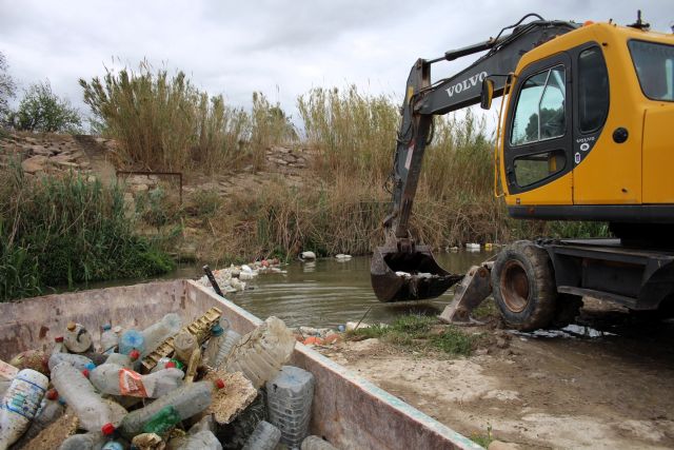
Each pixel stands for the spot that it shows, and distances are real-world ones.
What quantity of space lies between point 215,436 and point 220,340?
1043 mm

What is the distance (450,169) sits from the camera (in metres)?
14.2

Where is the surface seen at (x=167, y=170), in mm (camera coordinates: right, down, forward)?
(-4403, -1427, 14086)

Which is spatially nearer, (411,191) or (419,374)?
(419,374)

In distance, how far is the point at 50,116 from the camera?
61.3ft

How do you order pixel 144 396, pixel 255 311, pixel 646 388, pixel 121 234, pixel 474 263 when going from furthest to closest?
pixel 474 263
pixel 121 234
pixel 255 311
pixel 646 388
pixel 144 396

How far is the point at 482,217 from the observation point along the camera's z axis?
45.0 feet

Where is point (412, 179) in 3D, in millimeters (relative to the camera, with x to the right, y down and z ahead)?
(991, -596, 7117)

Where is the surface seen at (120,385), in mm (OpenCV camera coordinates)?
(-993, 734, 2480)

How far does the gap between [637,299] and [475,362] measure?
1.37 m

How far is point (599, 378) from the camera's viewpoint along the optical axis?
4.17m

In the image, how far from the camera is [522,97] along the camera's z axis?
5266 mm

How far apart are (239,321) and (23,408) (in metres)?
1.41

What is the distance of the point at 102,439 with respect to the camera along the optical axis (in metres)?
2.26

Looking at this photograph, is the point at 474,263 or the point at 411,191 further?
the point at 474,263

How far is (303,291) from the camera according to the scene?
837cm

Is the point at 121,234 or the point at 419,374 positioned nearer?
the point at 419,374

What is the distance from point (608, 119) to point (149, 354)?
3784 millimetres

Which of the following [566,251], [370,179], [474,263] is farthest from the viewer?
[370,179]

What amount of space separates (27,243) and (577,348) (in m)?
7.58

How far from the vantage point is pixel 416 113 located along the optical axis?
7.15 meters

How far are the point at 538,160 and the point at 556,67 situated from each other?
835mm

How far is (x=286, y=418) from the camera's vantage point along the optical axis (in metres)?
2.74
